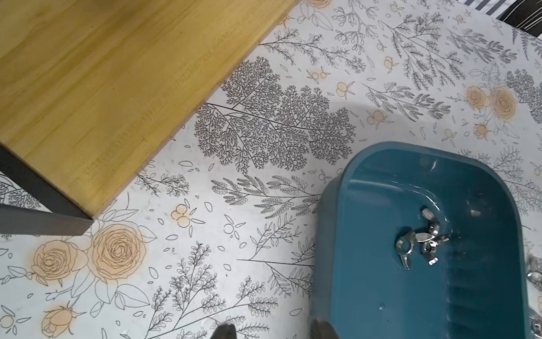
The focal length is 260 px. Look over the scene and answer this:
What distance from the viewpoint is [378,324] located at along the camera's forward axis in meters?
0.231

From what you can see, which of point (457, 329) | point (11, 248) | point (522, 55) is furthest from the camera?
point (522, 55)

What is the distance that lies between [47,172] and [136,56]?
106 mm

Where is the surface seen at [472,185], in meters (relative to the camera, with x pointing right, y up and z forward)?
(0.176, -0.014, 0.233)

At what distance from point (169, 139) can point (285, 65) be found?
0.128 metres

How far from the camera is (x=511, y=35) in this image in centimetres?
35.4

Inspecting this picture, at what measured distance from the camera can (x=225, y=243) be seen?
0.217 meters

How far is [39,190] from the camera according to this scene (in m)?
0.182

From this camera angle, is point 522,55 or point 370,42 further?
point 522,55

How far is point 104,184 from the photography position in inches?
7.67

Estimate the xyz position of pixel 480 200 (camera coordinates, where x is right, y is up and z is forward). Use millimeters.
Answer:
(186, -26, 235)

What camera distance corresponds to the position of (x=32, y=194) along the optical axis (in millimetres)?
180

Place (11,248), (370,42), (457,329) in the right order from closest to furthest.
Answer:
(11,248) → (457,329) → (370,42)

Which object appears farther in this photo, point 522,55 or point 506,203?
point 522,55

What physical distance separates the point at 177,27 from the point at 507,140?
378 millimetres

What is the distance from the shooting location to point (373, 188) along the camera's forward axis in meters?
0.256

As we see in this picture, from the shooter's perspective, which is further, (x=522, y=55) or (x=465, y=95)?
(x=522, y=55)

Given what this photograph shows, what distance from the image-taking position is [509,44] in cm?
35.0

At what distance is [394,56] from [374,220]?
0.567 ft

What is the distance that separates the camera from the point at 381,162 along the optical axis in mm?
224

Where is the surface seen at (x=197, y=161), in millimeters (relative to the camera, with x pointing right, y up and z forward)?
(-62, 5, 225)

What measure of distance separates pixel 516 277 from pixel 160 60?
12.93 inches

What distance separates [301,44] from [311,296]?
224mm
